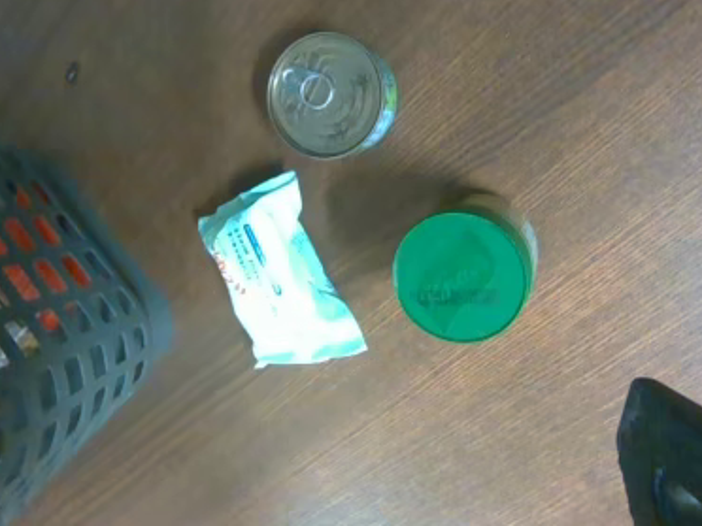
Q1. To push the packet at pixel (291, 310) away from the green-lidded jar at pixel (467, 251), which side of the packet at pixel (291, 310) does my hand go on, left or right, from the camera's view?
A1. right

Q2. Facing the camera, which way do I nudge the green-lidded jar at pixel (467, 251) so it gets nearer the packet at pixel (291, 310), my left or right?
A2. right

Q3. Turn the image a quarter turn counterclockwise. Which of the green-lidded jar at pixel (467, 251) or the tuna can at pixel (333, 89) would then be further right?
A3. the green-lidded jar

